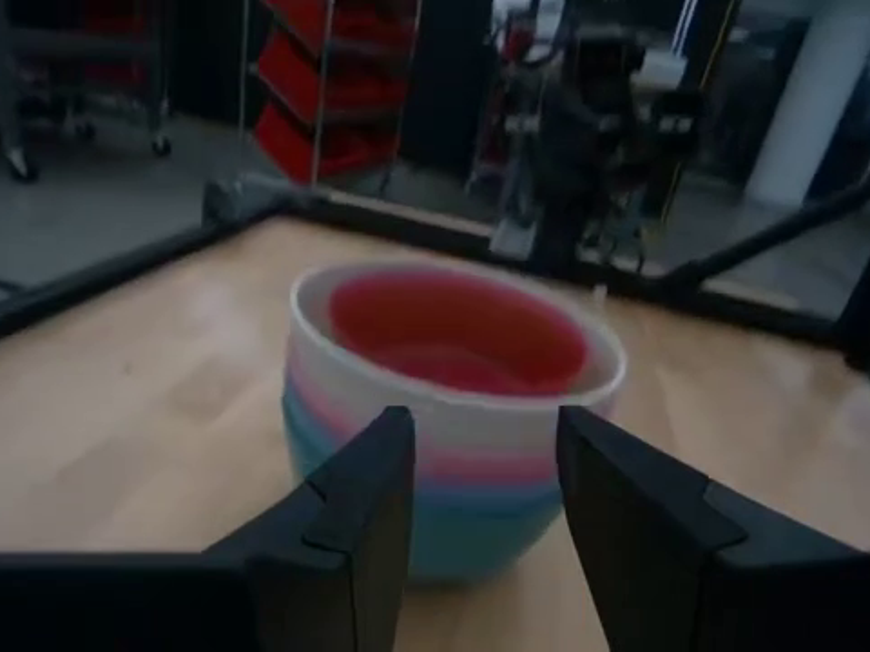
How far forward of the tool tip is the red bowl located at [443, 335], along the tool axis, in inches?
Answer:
8.0
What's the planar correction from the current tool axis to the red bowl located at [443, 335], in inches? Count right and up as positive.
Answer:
-0.3, -2.2
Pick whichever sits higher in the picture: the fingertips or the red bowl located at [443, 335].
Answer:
the red bowl located at [443, 335]
